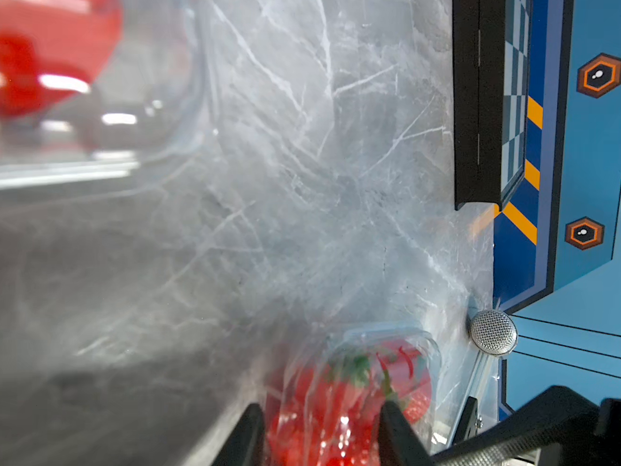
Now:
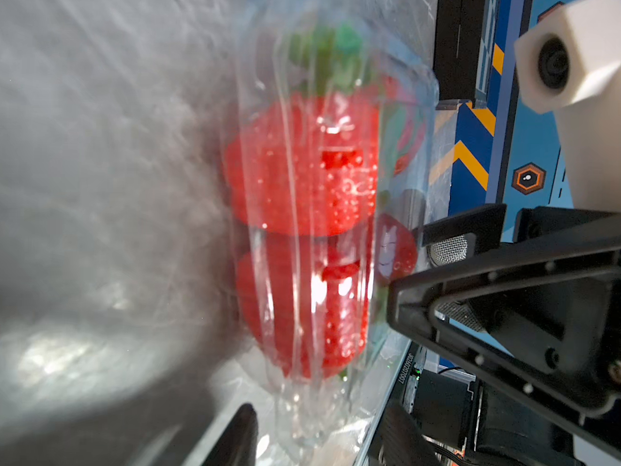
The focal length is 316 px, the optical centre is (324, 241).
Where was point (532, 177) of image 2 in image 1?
[588, 231]
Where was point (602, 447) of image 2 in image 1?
out of view
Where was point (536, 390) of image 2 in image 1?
out of view
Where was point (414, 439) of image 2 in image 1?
on the gripper
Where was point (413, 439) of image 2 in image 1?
on the gripper
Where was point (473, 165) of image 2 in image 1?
[518, 220]
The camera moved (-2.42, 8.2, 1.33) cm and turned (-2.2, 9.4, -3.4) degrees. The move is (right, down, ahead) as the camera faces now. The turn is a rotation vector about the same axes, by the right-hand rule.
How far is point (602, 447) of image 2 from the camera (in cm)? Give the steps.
Match in image 1: out of view, so can't triangulate
Depth ~ 10.0 cm
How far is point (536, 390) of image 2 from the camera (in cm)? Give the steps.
Match in image 1: out of view, so can't triangulate
Depth ~ 10.8 cm
